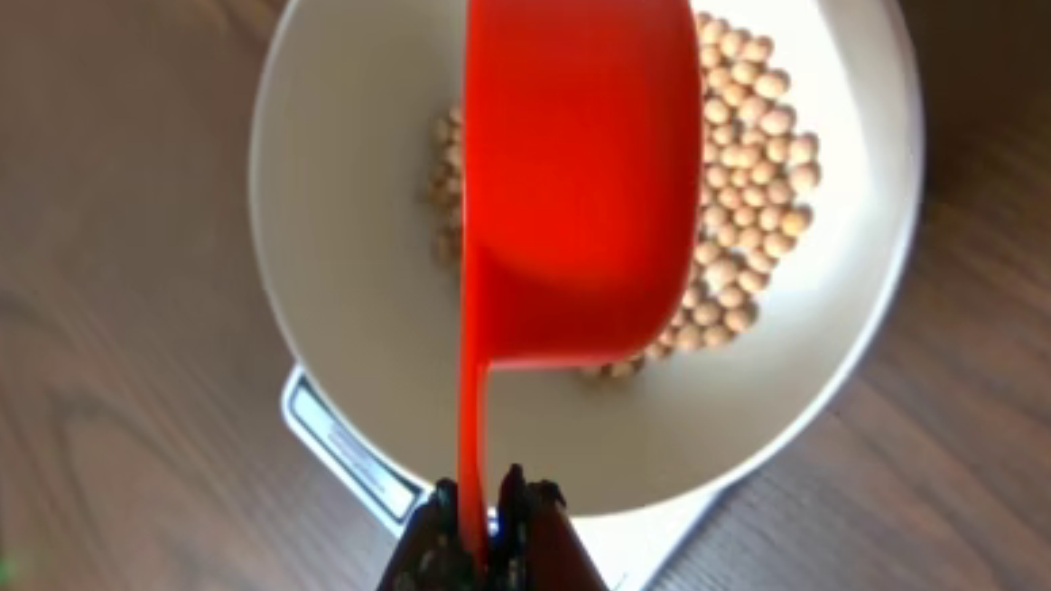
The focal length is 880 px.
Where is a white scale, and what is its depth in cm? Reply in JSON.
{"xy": [629, 543], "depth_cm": 27.4}
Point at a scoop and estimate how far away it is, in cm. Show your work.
Position in the image: (583, 58)
Edges: (464, 244), (692, 248)
Size in pixels = √((692 - 464)² + (248 - 244)²) = 228 px
True size ≈ 2.5 cm
Distance from the camera = focal length × true size / size in pixels = 880 × 2.5 / 228 = 9.6 cm
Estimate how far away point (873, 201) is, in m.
0.189
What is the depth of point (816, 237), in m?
0.225
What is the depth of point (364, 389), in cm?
23.8
